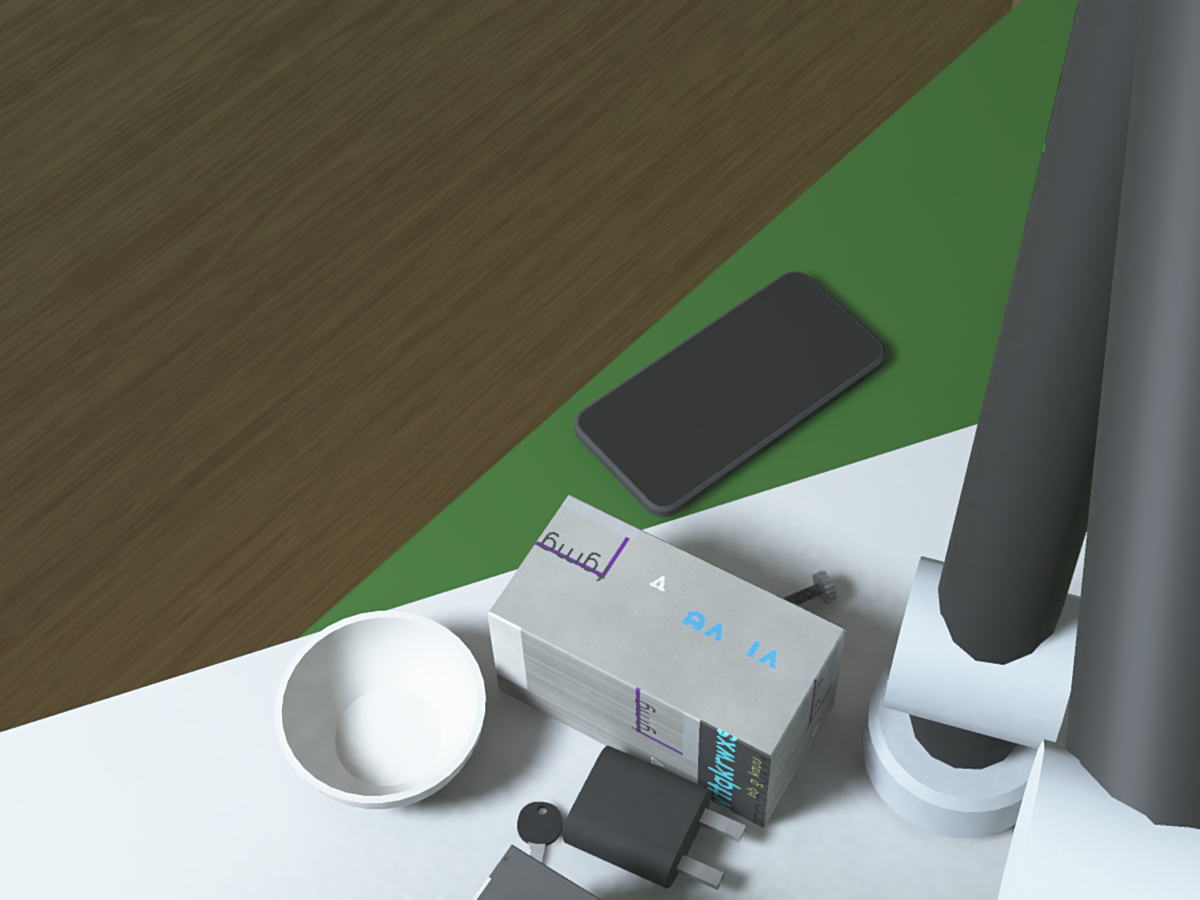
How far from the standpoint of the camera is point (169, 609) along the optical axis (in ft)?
4.793

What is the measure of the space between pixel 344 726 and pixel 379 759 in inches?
0.86

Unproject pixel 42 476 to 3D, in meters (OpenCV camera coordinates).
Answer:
(-0.343, 0.016, 1.253)

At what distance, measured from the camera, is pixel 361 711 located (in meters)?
0.864

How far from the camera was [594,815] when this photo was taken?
2.676ft

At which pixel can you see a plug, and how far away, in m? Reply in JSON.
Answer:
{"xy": [645, 820], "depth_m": 0.814}

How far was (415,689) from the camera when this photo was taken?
2.849 feet

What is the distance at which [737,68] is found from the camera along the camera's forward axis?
1630mm

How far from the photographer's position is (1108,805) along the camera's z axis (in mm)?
460

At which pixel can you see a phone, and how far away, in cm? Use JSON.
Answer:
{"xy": [728, 393], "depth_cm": 94.3}

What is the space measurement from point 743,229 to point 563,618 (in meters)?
1.055

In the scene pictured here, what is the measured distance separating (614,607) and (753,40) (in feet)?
2.969

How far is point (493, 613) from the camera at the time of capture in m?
0.813

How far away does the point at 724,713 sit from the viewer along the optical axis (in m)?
0.787

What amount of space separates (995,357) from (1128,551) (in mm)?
215

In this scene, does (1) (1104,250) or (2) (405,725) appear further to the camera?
(2) (405,725)

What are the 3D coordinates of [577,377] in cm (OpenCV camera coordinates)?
(-1.9, -6.2, 174.4)

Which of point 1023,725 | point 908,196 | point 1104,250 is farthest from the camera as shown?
point 908,196

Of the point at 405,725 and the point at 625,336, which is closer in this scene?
the point at 405,725
